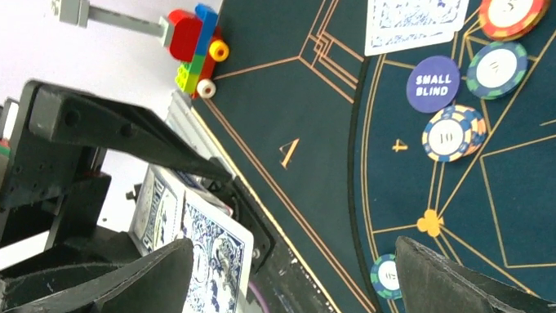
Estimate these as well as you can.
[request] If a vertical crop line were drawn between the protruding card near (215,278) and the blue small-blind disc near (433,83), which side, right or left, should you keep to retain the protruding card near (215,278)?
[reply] left
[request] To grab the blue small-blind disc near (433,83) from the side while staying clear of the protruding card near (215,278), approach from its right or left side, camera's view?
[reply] right
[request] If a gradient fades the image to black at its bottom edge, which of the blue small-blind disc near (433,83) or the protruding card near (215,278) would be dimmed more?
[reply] the protruding card
